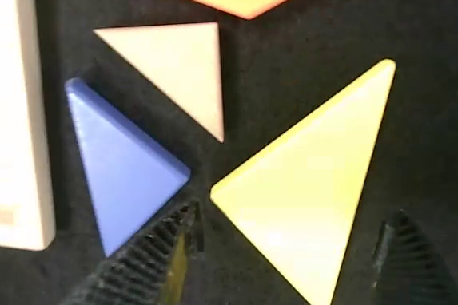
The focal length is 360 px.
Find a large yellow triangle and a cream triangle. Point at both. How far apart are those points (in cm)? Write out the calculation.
Large yellow triangle: at (310, 194), depth ≈ 12.5 cm
Cream triangle: at (178, 66), depth ≈ 10.7 cm
Offset in the image plane ≈ 5.8 cm
Depth offset = 12.5 - 10.7 = 1.8 cm
Straight-line distance = √(offset in the image plane² + depth offset²) = √(5.8² + 1.8²) = 6.1 cm
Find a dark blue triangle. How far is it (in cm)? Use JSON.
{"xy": [122, 170], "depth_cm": 12.2}
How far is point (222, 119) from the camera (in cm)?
11.5
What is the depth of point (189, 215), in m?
0.117
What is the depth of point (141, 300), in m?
0.086
